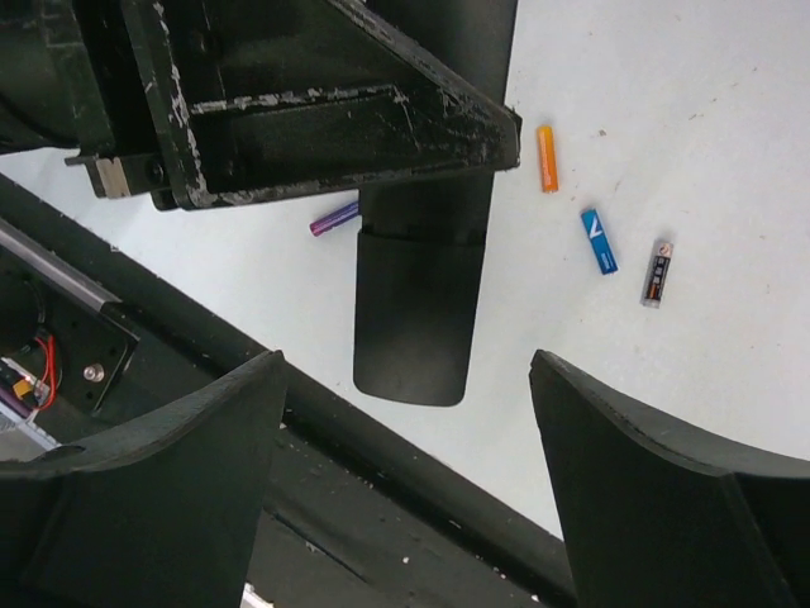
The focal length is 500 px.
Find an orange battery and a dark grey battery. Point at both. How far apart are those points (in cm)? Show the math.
Orange battery: at (544, 133), depth ≈ 32.4 cm
Dark grey battery: at (662, 252), depth ≈ 31.0 cm
Difference across the image ≈ 10.7 cm
Depth difference = 32.4 − 31.0 = 1.4 cm
Total distance = √(difference across the image² + depth difference²) = √(10.7² + 1.4²) = 10.8 cm
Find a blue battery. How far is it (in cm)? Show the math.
Position in the image: (591, 222)
Edge pixels: (588, 211), (611, 272)
Apparent size = √((611 − 588)² + (272 − 211)²) = 65 px
Physical size ≈ 4.2 cm
Distance = focal length × physical size ÷ apparent size = 500 × 4.2 ÷ 65 = 32.3 cm
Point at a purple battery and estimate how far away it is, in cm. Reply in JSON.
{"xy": [319, 228], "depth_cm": 35.1}
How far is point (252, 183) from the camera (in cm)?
12.6
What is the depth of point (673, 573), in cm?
7.1
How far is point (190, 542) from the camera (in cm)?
8.7
